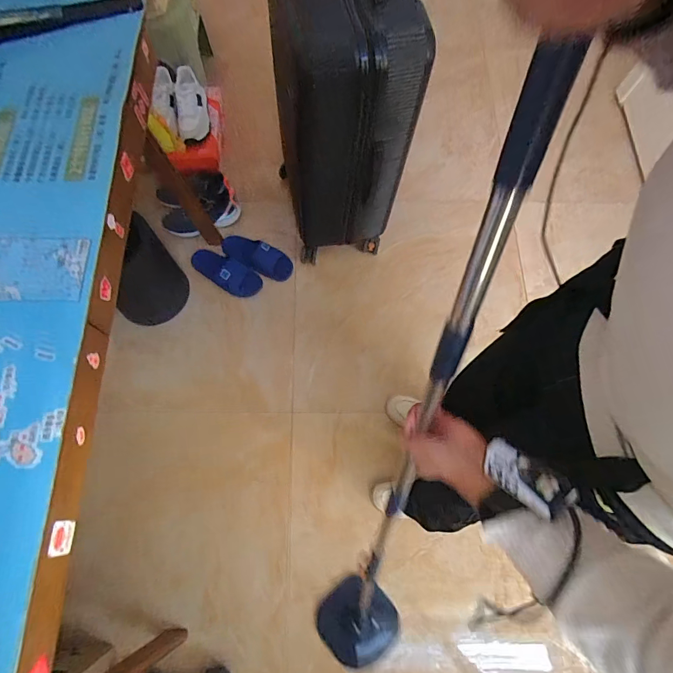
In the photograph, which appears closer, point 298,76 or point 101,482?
point 298,76

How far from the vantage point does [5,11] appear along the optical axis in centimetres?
59.3

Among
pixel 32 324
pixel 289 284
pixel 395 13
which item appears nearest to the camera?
pixel 32 324

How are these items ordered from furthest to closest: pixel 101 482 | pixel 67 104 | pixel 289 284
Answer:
pixel 289 284 → pixel 101 482 → pixel 67 104

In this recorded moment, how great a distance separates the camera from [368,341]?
1342mm

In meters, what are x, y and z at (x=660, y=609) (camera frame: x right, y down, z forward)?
(0.206, 0.175, 0.248)

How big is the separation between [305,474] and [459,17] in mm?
1982

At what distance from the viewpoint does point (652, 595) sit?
0.255m

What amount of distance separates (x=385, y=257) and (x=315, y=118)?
1.943 ft

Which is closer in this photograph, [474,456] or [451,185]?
[474,456]

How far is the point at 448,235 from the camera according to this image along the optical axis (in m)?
1.521

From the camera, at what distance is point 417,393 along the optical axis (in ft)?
4.099

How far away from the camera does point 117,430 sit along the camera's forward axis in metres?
1.106

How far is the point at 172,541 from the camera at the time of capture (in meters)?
1.086

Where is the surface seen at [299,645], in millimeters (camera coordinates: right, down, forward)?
(-103, 854, 1003)

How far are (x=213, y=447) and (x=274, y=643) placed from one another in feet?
1.879

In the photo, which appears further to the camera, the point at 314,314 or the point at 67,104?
the point at 314,314

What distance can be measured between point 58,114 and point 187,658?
4.084ft

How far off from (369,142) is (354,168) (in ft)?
0.283

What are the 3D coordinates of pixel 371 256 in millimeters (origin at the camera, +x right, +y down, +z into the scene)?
(122, -286, 1436)

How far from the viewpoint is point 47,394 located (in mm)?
450

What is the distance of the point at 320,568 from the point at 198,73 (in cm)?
188.7

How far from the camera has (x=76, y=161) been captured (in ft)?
1.867
